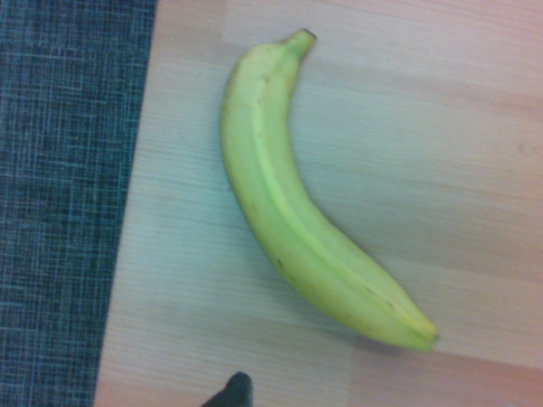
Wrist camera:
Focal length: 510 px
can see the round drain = No.
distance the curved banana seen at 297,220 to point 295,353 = 3.0 in.
